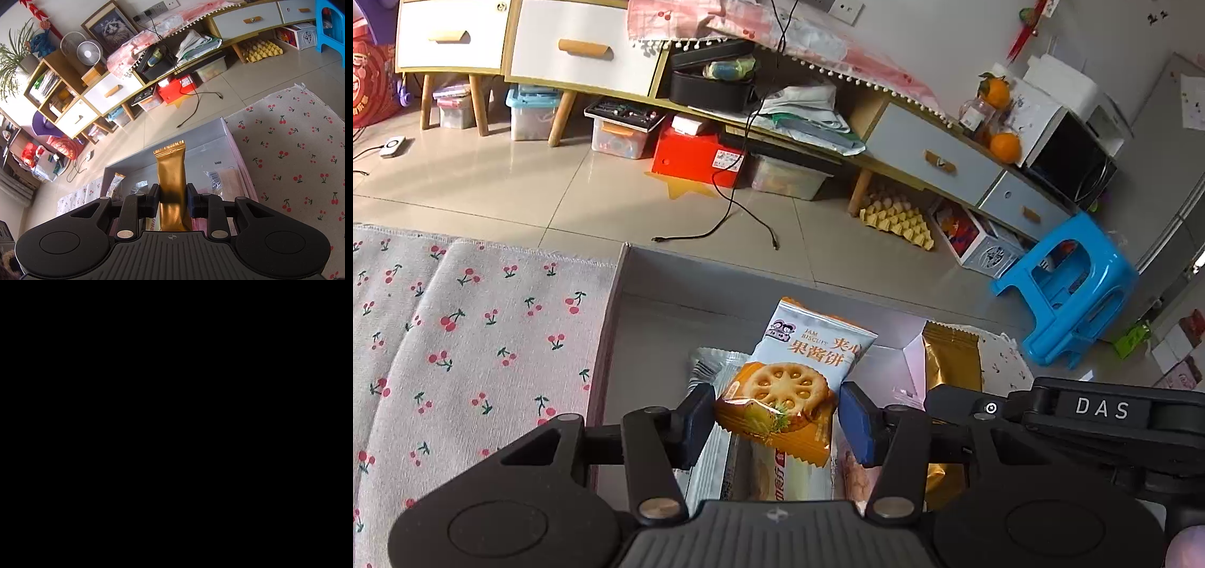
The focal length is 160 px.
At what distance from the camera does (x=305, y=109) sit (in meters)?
0.20

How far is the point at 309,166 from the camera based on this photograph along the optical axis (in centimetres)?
16.2

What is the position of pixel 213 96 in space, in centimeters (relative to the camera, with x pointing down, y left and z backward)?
(-29.1, -22.4, -84.9)

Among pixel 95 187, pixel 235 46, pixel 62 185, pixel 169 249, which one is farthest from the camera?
pixel 62 185

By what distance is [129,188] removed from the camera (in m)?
0.30

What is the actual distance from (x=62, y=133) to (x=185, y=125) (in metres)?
1.06

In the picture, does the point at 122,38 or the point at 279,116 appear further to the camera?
the point at 122,38

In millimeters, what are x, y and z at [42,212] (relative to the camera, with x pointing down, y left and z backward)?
(739, 1520, -1300)

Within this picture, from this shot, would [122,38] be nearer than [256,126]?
No

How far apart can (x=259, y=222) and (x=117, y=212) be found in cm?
7.6

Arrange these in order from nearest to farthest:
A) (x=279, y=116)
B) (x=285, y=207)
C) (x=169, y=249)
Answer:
(x=169, y=249) → (x=285, y=207) → (x=279, y=116)

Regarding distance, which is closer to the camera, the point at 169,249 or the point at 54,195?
the point at 169,249

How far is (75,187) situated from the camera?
110.4 centimetres

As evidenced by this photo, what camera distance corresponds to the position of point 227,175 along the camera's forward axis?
207 millimetres

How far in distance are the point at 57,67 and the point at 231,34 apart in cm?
106.7

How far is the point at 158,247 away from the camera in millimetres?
50

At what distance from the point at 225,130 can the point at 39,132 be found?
1431 millimetres

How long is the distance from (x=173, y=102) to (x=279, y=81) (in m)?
0.66

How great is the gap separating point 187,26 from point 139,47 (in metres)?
0.28

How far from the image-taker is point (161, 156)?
0.475 feet

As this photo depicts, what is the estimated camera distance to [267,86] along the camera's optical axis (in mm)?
690

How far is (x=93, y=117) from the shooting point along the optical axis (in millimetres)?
1032

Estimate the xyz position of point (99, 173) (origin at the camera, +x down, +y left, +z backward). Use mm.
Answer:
(174, 502, -1006)
